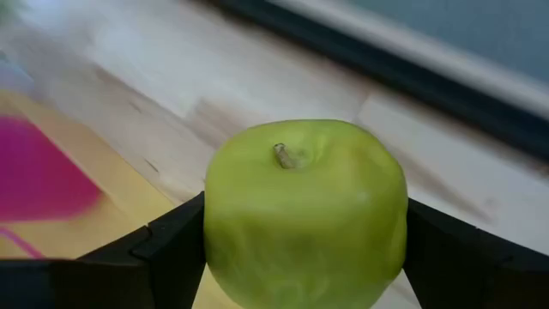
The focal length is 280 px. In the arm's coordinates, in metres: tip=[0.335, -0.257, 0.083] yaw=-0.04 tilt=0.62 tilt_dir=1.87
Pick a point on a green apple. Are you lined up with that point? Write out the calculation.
Green apple: pixel (304, 215)
Where the gripper would land if it went straight down: (301, 202)
Error right in the image: about 0.005 m
Error up in the image: about -0.006 m
Image right, in the arm's axes = (cos(yaw), sin(yaw)) = (cos(-0.04), sin(-0.04)) = (0.999, -0.040)
Image up, in the arm's axes = (-sin(yaw), cos(yaw)) = (0.040, 0.999)
Move = error right * image right + error up * image up = 0.005 * (0.999, -0.040) + (-0.006) * (0.040, 0.999) = (0.005, -0.006) m
New position = tip + move = (0.335, -0.257) + (0.005, -0.006) = (0.340, -0.263) m
Length of the move = sqrt(0.005^2 + (-0.006)^2) = 0.008 m
Lined up (within 0.02 m)? 0.008 < 0.02, so yes
